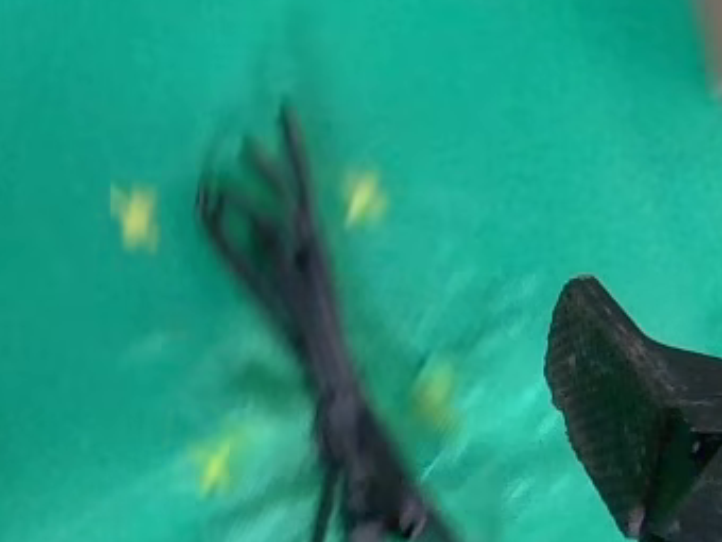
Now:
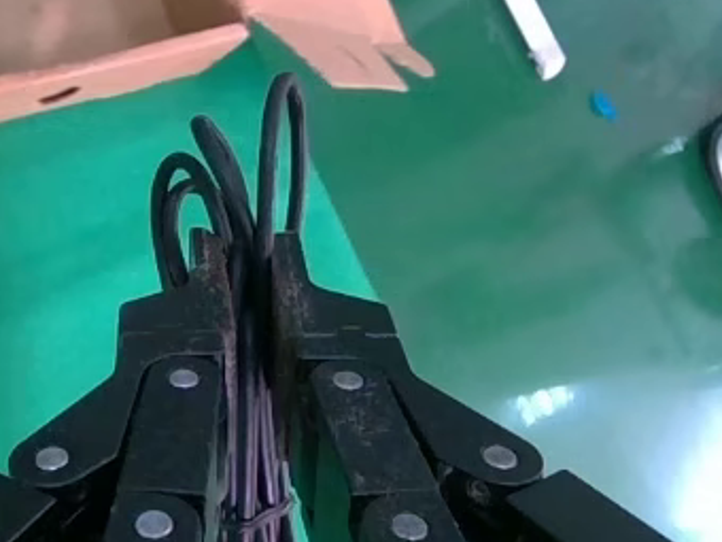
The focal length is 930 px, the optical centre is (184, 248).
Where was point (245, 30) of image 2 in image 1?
out of view
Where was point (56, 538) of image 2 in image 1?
on the gripper
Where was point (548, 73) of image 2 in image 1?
out of view
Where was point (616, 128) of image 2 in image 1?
out of view
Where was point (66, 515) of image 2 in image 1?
on the gripper
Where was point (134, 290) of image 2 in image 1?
out of view
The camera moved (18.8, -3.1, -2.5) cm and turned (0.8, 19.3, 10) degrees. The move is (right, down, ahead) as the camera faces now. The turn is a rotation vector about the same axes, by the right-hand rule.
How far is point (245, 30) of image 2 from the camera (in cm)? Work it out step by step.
Match in image 1: out of view, so can't triangulate
Depth ~ 41.2 cm
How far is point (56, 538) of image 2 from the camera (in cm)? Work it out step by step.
Match in image 1: it moves with the camera, so can't triangulate
Depth ~ 9.7 cm
